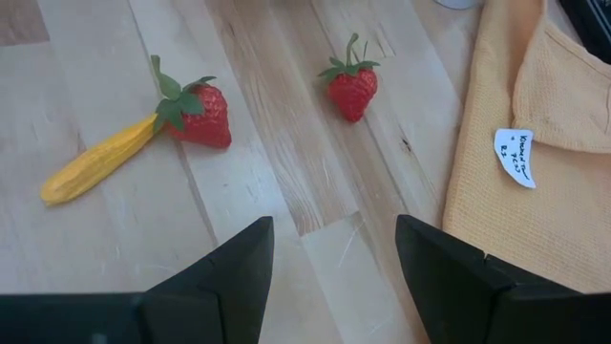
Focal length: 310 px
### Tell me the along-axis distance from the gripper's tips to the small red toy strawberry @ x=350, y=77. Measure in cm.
10.3 cm.

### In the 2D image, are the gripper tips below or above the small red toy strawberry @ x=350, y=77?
Below.

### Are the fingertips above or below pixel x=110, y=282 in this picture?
Above.

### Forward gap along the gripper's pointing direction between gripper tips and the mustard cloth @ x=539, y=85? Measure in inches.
7.4 in.

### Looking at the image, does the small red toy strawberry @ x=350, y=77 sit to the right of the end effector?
Yes.

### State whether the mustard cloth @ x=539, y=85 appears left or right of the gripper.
Right.

